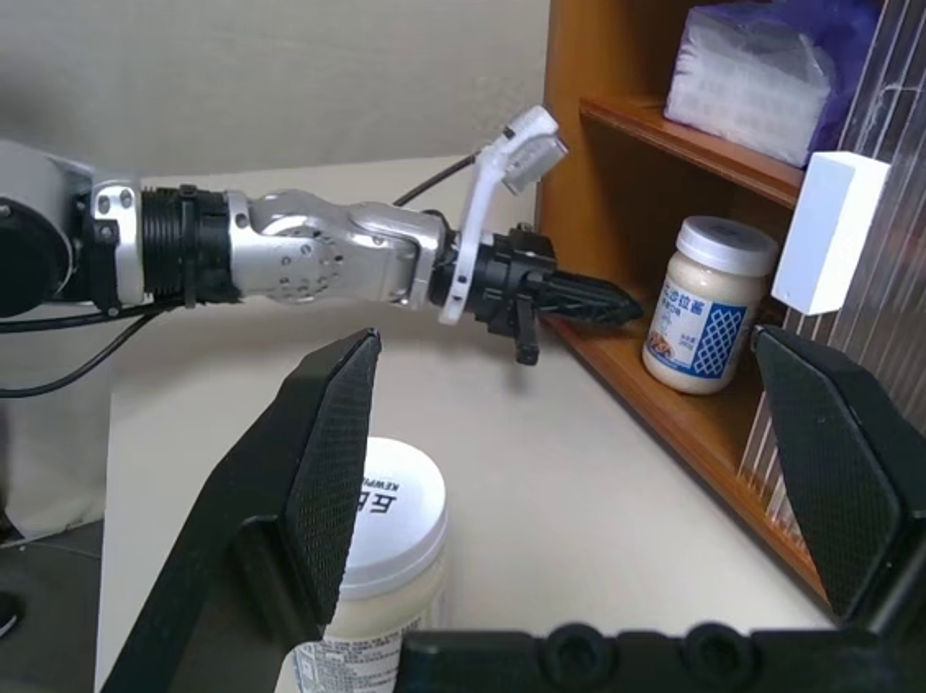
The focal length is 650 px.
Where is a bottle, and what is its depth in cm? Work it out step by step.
Pixel: (718, 271)
Endpoints: (679, 390), (735, 223)
Size in the image = √((735 − 679)² + (390 − 223)²) = 176 px
Physical size ≈ 10.0 cm
Depth = focal length × physical size / size in the image = 650 × 10.0 / 176 = 36.9 cm
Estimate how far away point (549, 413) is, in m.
0.388
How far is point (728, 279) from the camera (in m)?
0.338
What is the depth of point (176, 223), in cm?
30.0
